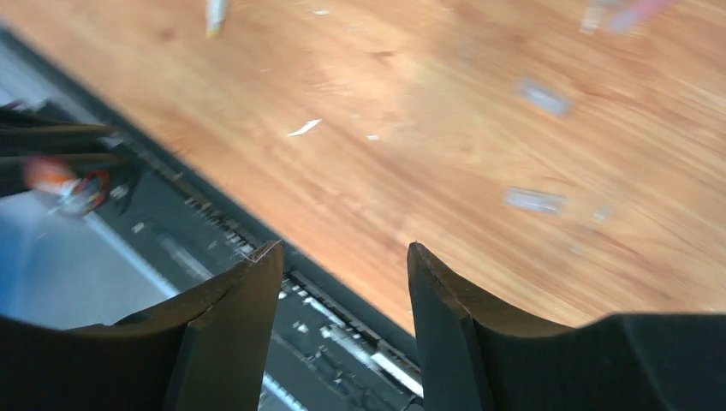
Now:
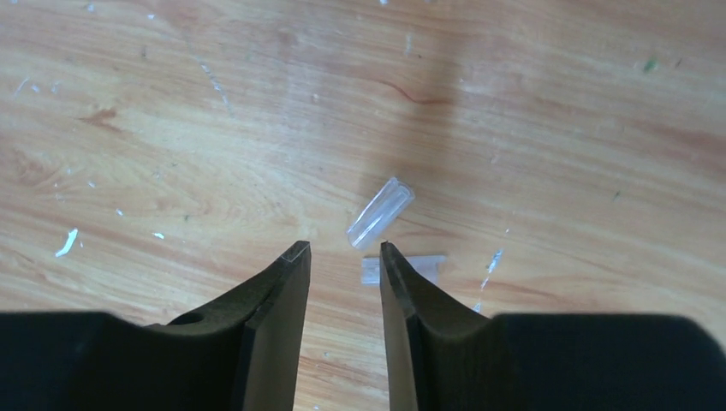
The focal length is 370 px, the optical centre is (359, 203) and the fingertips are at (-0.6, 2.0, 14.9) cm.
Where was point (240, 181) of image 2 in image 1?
[448, 115]
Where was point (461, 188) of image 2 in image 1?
[593, 153]
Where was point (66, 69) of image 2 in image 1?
[378, 24]
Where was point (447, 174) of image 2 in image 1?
[588, 141]
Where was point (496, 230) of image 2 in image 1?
[608, 190]
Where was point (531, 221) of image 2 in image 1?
[635, 188]
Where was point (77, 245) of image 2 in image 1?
[311, 131]
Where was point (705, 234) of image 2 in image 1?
out of view
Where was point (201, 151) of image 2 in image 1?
[433, 89]
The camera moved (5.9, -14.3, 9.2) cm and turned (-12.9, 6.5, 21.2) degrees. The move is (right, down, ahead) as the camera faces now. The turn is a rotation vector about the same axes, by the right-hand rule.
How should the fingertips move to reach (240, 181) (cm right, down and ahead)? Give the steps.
Same point in image 1: (448, 115)
Lens distortion: small
With the camera's turn undone = (448, 115) rotated by (12.9, -6.5, -21.2) degrees = (355, 3)
Disparity in y = 3 - 181 = -178 px
Pixels from centre = 3 - 203 = -200 px
Depth = (focal length * move down - pixels from centre * move ahead) / disparity = (370 * (-14.3) - (-200) * 9.2) / (-178) = (-5291 - (-1840)) / (-178) = -3451 / (-178) = 19.4 cm
Right of the camera = (x - centre x) * depth / focal length = (240 - 359) * 19.4 / 370 = -6.2 cm
Down from the camera = (y - centre y) * depth / focal length = (181 - 203) * 19.4 / 370 = -1.2 cm
From the fingertips = (right, down, depth) - fingertips = (-6.2, -1.2, 19.4) - (-0.6, 2.0, 14.9) = (-5.6, -3.2, 4.5) cm
Would closing now pinch that exact spot? no
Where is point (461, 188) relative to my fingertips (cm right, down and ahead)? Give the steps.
Same point in image 1: (593, 153)
Lens distortion: small
With the camera's turn undone = (593, 153) rotated by (12.9, -6.5, -21.2) degrees = (506, -6)
Disparity in y = -6 - 188 = -194 px
Pixels from centre = -6 - 203 = -209 px
Depth = (focal length * move down - pixels from centre * move ahead) / disparity = (370 * (-14.3) - (-209) * 9.2) / (-194) = (-5291 - (-1922.8)) / (-194) = -3368.2 / (-194) = 17.4 cm
Right of the camera = (x - centre x) * depth / focal length = (461 - 359) * 17.4 / 370 = 4.8 cm
Down from the camera = (y - centre y) * depth / focal length = (188 - 203) * 17.4 / 370 = -0.7 cm
From the fingertips = (right, down, depth) - fingertips = (4.8, -0.7, 17.4) - (-0.6, 2.0, 14.9) = (5.4, -2.7, 2.5) cm
Would closing now pinch that exact spot? no
